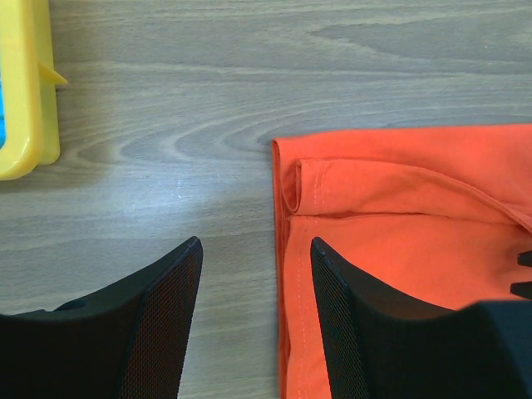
In the pointing direction, the distance still to close between the jaws and the orange cloth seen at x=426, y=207 is 0.072 m.
I need to move sideways to line up with the orange cloth, and the move is 0.125 m right.
